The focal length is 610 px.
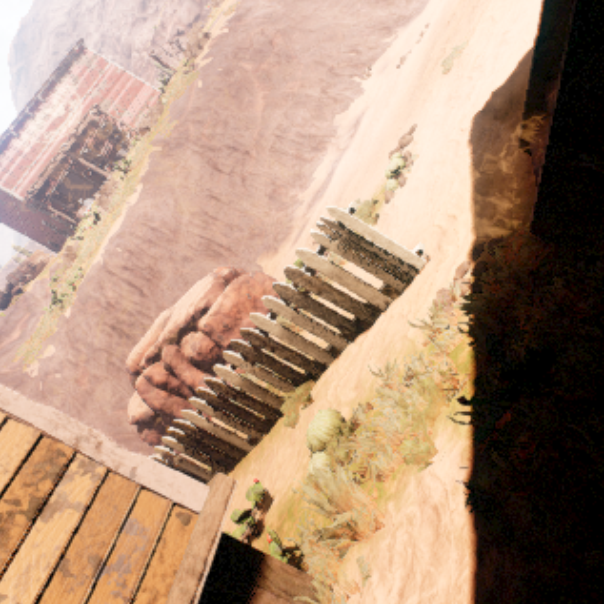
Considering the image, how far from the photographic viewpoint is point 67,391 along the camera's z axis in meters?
18.2

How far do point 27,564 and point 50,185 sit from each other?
3331 centimetres

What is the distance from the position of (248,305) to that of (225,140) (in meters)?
8.49

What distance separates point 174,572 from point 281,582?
73 centimetres

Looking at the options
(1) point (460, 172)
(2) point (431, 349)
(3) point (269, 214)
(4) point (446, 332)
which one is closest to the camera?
(4) point (446, 332)

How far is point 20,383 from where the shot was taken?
65.1 feet

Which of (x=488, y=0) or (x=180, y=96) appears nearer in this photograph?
(x=488, y=0)

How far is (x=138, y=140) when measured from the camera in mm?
21922

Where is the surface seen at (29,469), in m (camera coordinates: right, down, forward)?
(-1.49, 0.90, 3.43)

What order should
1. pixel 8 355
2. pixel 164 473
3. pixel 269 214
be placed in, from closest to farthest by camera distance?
pixel 164 473 → pixel 269 214 → pixel 8 355

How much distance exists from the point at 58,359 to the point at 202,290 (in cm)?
921

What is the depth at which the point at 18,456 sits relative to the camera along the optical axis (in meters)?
3.43

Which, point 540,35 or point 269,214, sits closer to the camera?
point 540,35

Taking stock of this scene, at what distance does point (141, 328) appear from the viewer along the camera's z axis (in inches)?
687

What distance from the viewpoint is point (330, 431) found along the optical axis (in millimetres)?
5072

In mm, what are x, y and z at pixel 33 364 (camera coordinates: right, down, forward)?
(-8743, 1975, 20093)

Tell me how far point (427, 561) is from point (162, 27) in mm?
55910

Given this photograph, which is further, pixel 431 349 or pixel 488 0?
pixel 488 0

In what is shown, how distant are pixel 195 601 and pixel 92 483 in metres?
0.85

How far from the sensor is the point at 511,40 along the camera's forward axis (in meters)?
6.53

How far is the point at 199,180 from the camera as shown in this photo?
17.9m

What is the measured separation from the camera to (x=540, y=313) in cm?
338

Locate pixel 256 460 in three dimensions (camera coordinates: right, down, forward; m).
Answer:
(-0.54, 1.84, 7.41)
